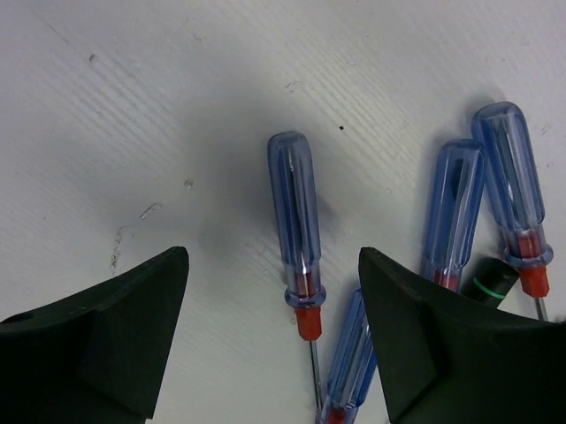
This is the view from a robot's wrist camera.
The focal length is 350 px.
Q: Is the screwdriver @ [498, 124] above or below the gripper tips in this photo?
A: The screwdriver @ [498, 124] appears above the gripper tips in the photo.
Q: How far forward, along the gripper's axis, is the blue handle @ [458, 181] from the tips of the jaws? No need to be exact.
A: Still 3 cm.
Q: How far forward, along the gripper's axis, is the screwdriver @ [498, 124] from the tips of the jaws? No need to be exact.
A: Still 4 cm.
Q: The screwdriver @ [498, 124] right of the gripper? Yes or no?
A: yes
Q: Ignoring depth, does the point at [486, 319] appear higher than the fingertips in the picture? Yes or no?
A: No.
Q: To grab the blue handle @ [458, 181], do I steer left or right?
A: Going by the photo, right.
